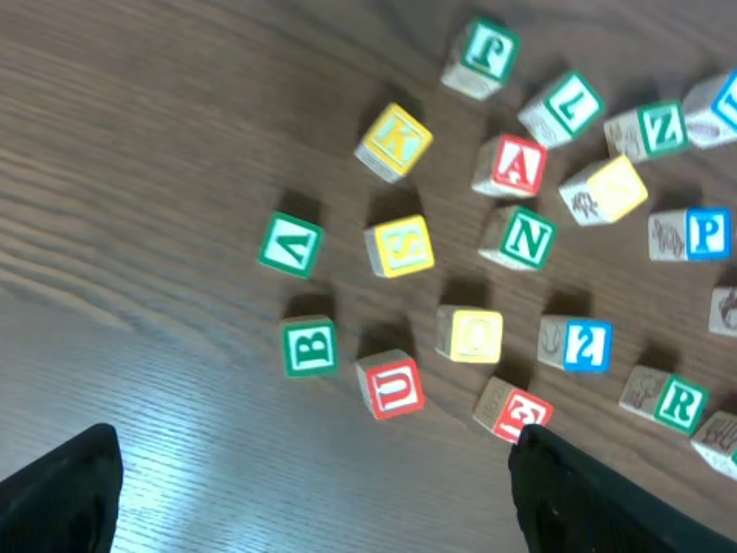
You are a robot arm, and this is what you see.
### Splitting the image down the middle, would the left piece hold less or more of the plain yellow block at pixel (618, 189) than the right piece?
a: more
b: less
b

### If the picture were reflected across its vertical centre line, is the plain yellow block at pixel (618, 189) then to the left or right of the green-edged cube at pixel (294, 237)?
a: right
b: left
b

